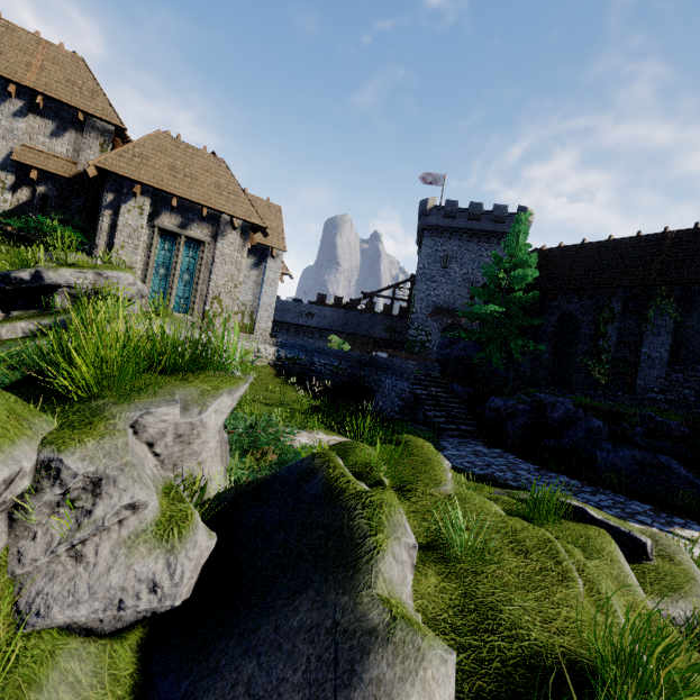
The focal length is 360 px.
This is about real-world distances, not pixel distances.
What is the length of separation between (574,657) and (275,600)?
7.71ft

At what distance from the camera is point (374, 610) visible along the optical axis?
2.01m

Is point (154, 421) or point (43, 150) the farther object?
point (43, 150)

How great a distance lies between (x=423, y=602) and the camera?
3.24 meters

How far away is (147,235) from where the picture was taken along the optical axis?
15232 millimetres

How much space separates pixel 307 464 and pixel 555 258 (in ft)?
75.7

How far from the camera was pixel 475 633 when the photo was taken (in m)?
2.96

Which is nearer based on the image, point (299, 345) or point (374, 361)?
point (374, 361)

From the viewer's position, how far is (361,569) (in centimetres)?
226

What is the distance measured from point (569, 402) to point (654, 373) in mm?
7023

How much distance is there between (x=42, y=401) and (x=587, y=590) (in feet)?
17.7

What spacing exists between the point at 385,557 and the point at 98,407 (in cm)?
262

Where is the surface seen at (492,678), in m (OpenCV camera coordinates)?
(1.04, 2.39, 2.63)

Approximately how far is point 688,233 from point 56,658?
24.4 m

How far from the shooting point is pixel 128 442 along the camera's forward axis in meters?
2.85

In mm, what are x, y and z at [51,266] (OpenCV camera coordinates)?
(-7941, -2213, 9564)

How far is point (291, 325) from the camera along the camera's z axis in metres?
42.8

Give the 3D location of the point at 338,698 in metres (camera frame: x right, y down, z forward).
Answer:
(-0.05, 1.70, 1.76)

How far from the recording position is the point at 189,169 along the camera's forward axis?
16450 mm

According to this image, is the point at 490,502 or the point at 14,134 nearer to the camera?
the point at 490,502

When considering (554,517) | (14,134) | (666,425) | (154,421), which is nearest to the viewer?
(154,421)

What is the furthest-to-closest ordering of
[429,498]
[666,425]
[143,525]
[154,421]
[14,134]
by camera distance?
1. [14,134]
2. [666,425]
3. [429,498]
4. [154,421]
5. [143,525]

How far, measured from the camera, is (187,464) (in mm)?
3434
